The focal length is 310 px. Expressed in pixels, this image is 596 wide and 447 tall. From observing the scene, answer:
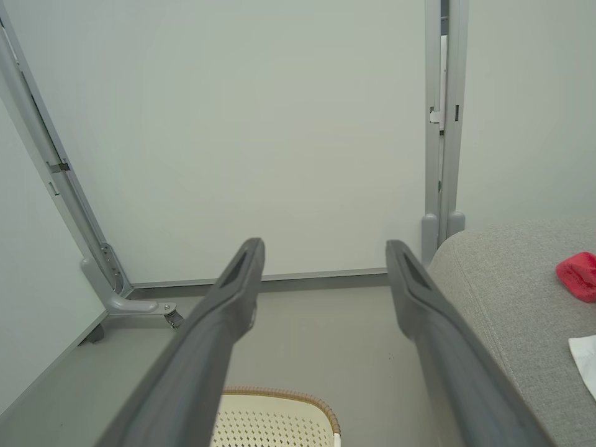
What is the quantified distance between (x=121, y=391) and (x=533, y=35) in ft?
3.930

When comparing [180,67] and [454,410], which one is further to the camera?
[180,67]

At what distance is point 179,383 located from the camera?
61 millimetres

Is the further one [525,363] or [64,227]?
[64,227]

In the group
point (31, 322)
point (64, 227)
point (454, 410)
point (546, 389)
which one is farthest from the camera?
point (64, 227)

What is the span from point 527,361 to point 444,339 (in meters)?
0.273

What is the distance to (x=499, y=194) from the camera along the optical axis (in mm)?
713

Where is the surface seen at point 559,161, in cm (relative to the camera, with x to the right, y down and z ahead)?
(60.5, -14.3, 65.8)

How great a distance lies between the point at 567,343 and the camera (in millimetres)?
251

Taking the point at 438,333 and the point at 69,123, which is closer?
the point at 438,333

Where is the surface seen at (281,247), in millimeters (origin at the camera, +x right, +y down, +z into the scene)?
(-46, 69, 873)

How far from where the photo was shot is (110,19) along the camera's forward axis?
2.241 feet

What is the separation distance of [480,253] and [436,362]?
1.335ft

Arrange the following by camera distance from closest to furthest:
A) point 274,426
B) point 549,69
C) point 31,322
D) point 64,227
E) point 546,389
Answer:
point 546,389
point 274,426
point 549,69
point 31,322
point 64,227

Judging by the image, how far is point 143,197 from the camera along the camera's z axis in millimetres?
872

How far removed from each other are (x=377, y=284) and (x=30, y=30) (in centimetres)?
110.7

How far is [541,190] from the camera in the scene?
692mm

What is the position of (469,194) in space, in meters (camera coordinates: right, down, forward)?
(0.421, -0.072, 0.726)

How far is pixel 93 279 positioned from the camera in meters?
0.849

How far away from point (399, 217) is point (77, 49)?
885 mm

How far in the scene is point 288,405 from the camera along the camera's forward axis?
481 millimetres

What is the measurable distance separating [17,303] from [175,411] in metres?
0.868

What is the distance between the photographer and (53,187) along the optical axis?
766mm
